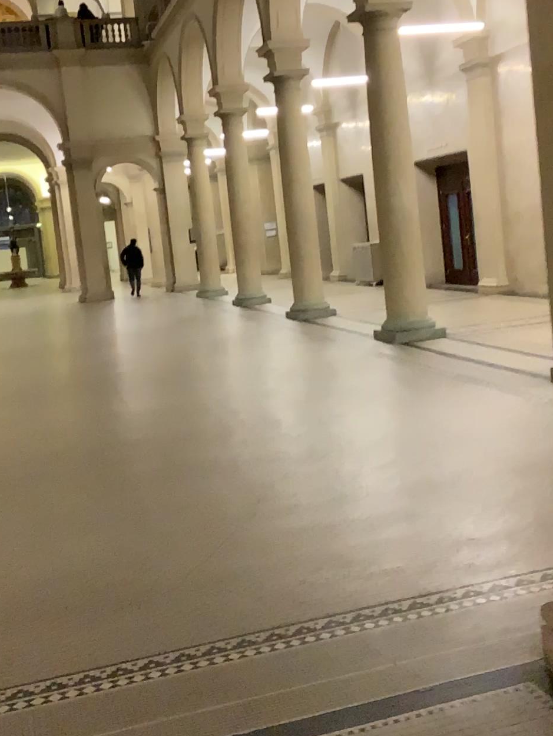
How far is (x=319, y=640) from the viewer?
12.3ft

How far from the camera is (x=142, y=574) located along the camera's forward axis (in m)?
4.63

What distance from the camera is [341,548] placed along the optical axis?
4.70 metres

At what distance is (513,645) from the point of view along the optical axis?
11.6 ft

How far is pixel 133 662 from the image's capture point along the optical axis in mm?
3752

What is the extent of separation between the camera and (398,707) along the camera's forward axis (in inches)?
126

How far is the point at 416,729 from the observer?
3064 millimetres

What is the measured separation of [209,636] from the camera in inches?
153
